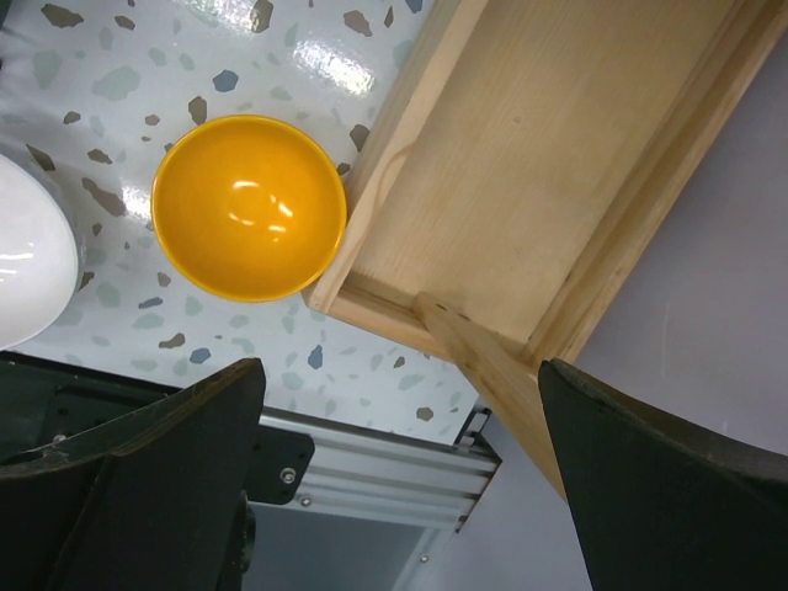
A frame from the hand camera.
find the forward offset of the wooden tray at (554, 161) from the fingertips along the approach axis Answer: 10 inches
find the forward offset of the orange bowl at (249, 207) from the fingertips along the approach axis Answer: 7 inches
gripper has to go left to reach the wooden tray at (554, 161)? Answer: No
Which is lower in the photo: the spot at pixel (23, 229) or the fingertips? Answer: The fingertips
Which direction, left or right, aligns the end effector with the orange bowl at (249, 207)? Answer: Left
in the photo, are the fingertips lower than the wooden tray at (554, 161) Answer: Yes
